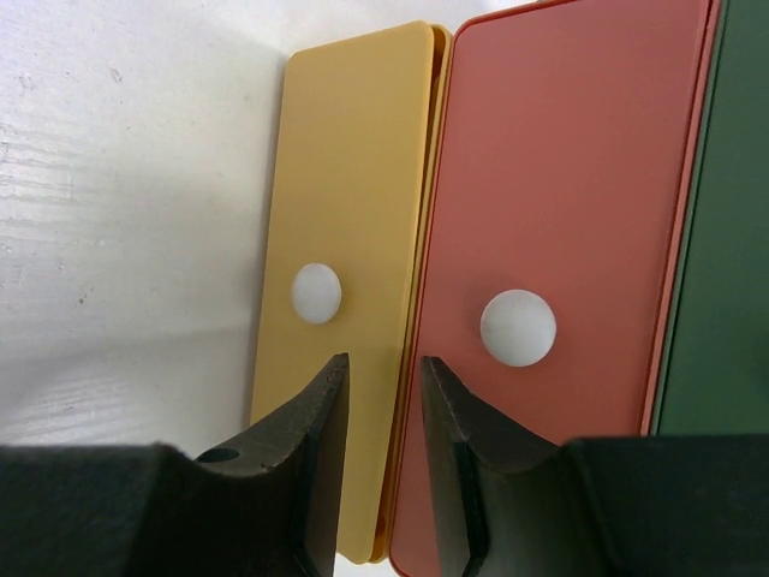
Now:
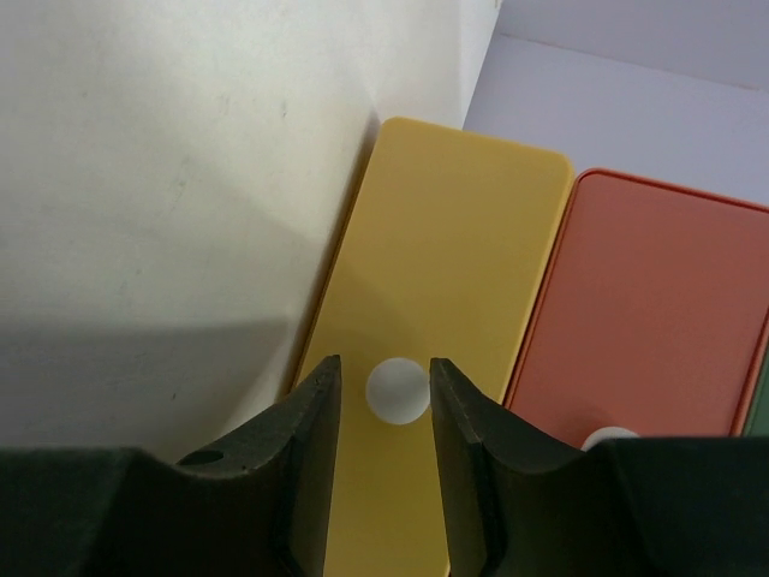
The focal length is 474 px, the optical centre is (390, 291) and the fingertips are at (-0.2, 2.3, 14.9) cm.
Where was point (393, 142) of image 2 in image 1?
[297, 76]
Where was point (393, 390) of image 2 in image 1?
[312, 294]
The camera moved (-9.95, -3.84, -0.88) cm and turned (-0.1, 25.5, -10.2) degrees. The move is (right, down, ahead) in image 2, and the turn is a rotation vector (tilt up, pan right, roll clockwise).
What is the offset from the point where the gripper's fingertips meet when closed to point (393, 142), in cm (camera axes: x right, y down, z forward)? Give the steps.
Same point in image 1: (297, 76)
Lens distortion: small
Corrected for the turn = (297, 76) rotated by (0.1, -25.5, 10.2) degrees = (93, -4)
Parallax in x = 93 - 393 = -300 px
Pixels from centre = 93 - 390 = -297 px
Depth = (focal length * move right - pixels from centre * move ahead) / parallax = (474 * (-9.95) - (-297) * (-0.88)) / (-300) = (-4716.3 - 261.36) / (-300) = -4977.66 / (-300) = 16.6 cm
Right of the camera = (x - centre x) * depth / focal length = (393 - 390) * 16.6 / 474 = 0.1 cm
Down from the camera = (y - centre y) * depth / focal length = (142 - 291) * 16.6 / 474 = -5.2 cm
From the fingertips = (right, down, depth) - fingertips = (0.1, -5.2, 16.6) - (-0.2, 2.3, 14.9) = (0.3, -7.5, 1.7) cm
Is that point where the fingertips would close? no
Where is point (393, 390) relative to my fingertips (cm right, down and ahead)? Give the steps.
Same point in image 1: (312, 294)
Lens distortion: small
Corrected for the turn = (312, 294) rotated by (0.1, -25.5, 10.2) degrees = (62, 255)
Parallax in x = 62 - 393 = -331 px
Pixels from centre = 62 - 390 = -328 px
Depth = (focal length * move right - pixels from centre * move ahead) / parallax = (474 * (-9.95) - (-328) * (-0.88)) / (-331) = (-4716.3 - 288.64) / (-331) = -5004.94 / (-331) = 15.1 cm
Right of the camera = (x - centre x) * depth / focal length = (393 - 390) * 15.1 / 474 = 0.1 cm
Down from the camera = (y - centre y) * depth / focal length = (390 - 291) * 15.1 / 474 = 3.2 cm
From the fingertips = (right, down, depth) - fingertips = (0.1, 3.2, 15.1) - (-0.2, 2.3, 14.9) = (0.3, 0.9, 0.2) cm
Is that point where the fingertips would close? yes
